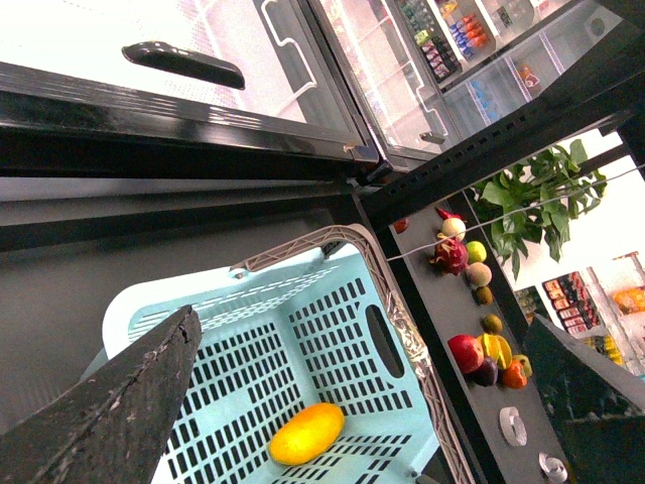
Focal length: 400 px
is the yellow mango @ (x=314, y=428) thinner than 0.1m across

Yes

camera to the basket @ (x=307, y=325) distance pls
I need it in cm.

Depth: 64.4cm.

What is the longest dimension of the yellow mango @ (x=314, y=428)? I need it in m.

It measures roughly 0.118m.

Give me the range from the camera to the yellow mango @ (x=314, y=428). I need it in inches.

That's 22.1in.

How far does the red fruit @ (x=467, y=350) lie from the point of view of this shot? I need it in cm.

Around 105.4cm.

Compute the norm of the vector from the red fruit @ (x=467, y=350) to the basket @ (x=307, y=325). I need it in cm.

That's roughly 59.4cm.

